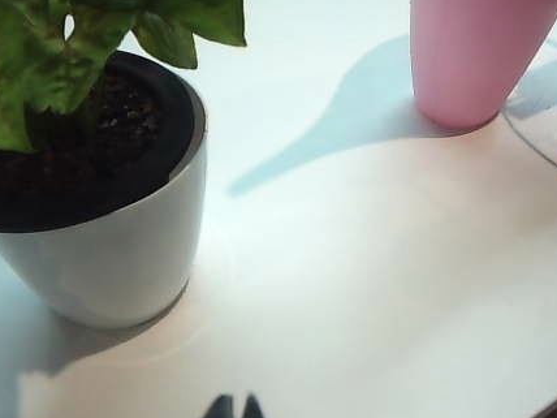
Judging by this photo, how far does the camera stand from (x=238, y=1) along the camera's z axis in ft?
0.782

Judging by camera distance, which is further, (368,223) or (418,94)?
(418,94)

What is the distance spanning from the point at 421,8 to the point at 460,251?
0.586ft

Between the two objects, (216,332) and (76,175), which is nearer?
(76,175)

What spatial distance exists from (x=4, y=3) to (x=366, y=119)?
0.351 metres

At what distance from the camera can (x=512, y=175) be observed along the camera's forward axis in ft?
1.535

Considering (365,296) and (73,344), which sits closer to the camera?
(73,344)

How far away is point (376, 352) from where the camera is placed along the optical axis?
36.2cm

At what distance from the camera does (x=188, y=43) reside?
0.260m

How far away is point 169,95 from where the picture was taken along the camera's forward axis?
1.034ft

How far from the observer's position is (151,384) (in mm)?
347

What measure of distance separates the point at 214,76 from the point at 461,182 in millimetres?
246

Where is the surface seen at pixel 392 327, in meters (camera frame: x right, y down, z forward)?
(0.072, 0.074, 0.373)

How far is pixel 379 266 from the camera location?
1.329 feet

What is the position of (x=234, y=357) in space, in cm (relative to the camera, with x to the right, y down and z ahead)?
(-2.6, 8.9, 35.9)

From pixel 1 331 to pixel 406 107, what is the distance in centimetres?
36.3

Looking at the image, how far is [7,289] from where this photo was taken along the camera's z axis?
38.8 centimetres
